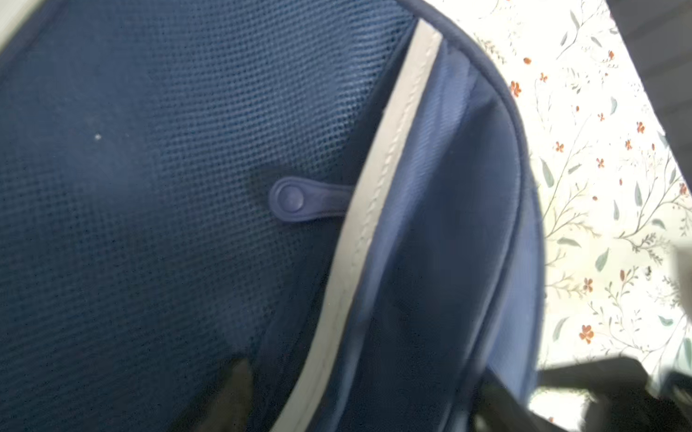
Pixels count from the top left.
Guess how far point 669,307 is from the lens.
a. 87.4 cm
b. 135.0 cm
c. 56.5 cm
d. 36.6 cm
d

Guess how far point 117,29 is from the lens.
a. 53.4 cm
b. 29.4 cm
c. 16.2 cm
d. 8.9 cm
d

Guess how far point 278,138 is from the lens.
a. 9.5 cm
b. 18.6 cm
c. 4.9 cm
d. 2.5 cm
a

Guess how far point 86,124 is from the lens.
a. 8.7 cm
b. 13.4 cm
a

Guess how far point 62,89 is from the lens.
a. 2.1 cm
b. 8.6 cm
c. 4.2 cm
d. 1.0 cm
b

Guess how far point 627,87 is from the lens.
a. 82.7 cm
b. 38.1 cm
b

